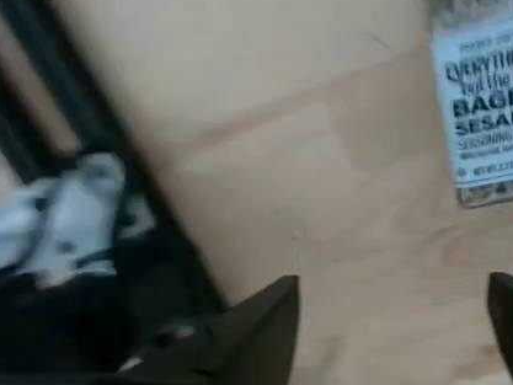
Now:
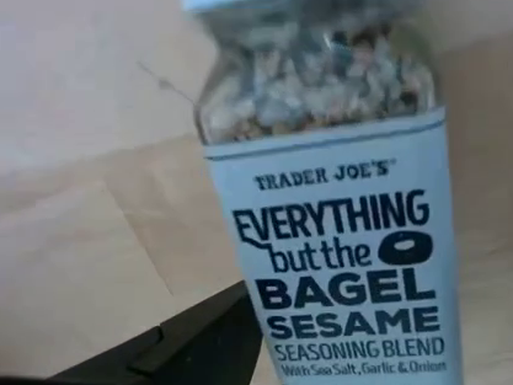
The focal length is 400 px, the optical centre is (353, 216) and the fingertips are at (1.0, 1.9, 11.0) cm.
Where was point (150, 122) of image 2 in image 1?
[363, 61]
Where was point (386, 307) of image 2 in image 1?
out of view
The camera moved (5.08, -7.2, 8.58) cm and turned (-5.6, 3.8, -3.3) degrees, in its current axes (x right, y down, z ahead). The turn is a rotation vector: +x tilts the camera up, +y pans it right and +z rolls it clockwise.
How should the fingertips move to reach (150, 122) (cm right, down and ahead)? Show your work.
In image 1: (363, 61)
Lens distortion: small
Corrected for the turn = (363, 61) rotated by (5.6, -3.8, 3.3) degrees = (347, 14)
Shift in x = 347 - 150 = 197 px
Pixels from centre = 347 - 353 = -6 px
Depth = (focal length * move right - pixels from centre * move ahead) / shift = (400 * 5.08 - (-6) * 8.58) / 197 = (2032 - (-51.48)) / 197 = 2083.48 / 197 = 10.6 cm
Right of the camera = (x - centre x) * depth / focal length = (150 - 353) * 10.6 / 400 = -5.4 cm
Down from the camera = (y - centre y) * depth / focal length = (122 - 216) * 10.6 / 400 = -2.5 cm
From the fingertips = (right, down, depth) - fingertips = (-5.4, -2.5, 10.6) - (1.0, 1.9, 11.0) = (-6.4, -4.4, -0.4) cm
Would the fingertips close on that exact spot? no
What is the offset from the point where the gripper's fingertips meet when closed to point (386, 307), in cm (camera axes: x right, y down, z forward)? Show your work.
In image 1: out of view, so can't triangulate
Depth by eye: about 7.3 cm
Right of the camera = (x - centre x) * depth / focal length = (386 - 353) * 7.3 / 400 = 0.6 cm
Down from the camera = (y - centre y) * depth / focal length = (307 - 216) * 7.3 / 400 = 1.7 cm
From the fingertips = (right, down, depth) - fingertips = (0.6, 1.7, 7.3) - (1.0, 1.9, 11.0) = (-0.4, -0.2, -3.7) cm
Would the fingertips close on that exact spot? maybe
